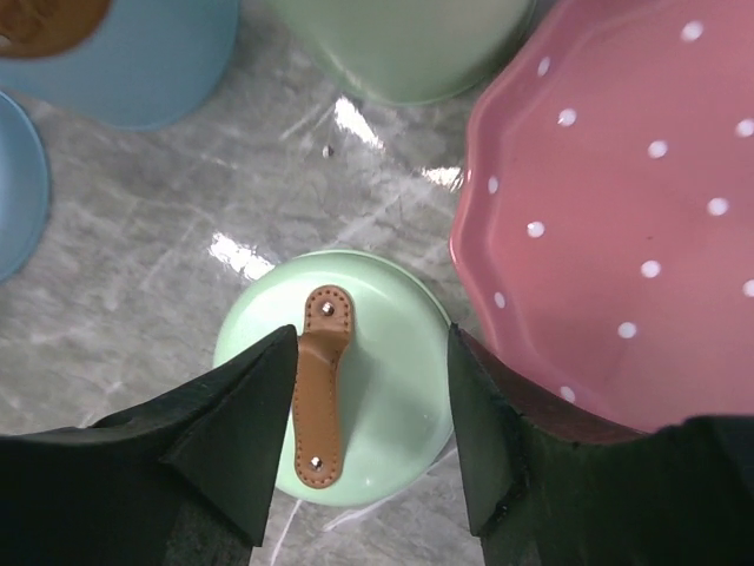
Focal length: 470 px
- In image terms, which way, left or right, should the gripper shift to go from the blue cup at <150, 64> over to the brown leather strap at <328, 318>?
- Right
- If the image is rotated 180 degrees, which side of the brown leather strap at <328, 318> does the blue cup at <150, 64> end up on: left or right?
- Right
